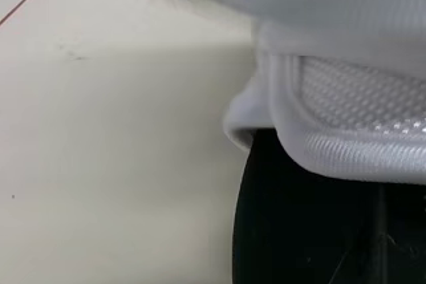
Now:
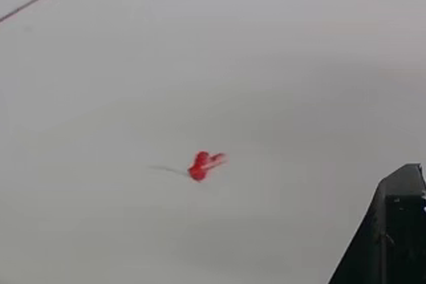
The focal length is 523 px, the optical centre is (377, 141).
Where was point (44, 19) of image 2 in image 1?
out of view
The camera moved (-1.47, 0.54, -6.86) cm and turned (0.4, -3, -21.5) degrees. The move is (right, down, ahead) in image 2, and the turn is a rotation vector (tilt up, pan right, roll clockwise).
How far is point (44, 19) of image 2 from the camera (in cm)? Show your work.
Match in image 1: out of view, so can't triangulate
Depth ≈ 22.8 cm
